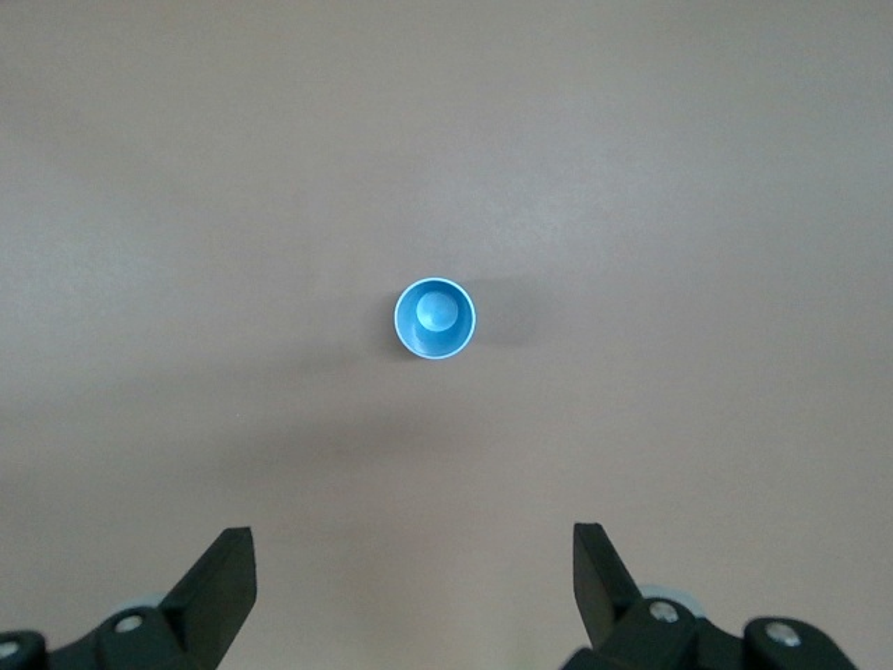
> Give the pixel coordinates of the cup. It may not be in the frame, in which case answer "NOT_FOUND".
(433, 318)
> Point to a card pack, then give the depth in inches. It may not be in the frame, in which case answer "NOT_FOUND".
NOT_FOUND
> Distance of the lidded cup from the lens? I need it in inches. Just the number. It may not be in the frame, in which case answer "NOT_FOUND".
NOT_FOUND
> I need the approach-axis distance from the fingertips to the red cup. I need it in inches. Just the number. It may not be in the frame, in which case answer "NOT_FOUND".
NOT_FOUND
